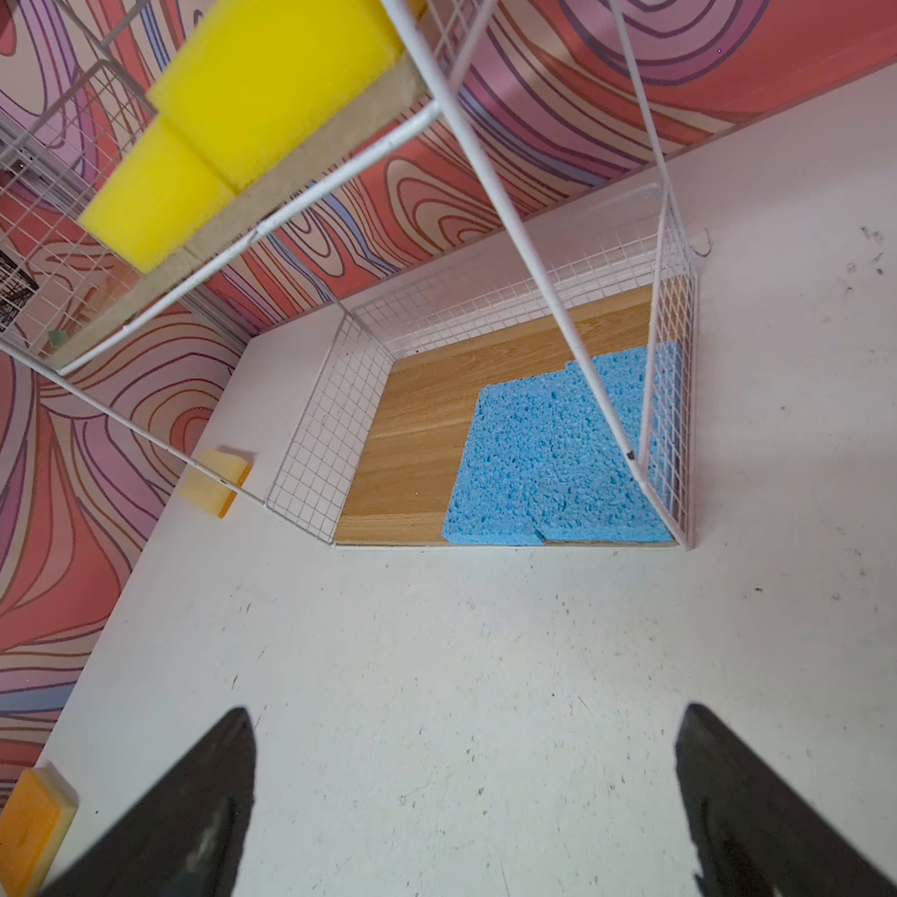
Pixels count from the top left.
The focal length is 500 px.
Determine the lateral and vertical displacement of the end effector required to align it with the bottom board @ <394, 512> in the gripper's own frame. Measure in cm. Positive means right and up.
[-4.8, -14.4]
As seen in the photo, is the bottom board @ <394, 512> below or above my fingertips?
above
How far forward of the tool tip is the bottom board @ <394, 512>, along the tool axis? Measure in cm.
28.6
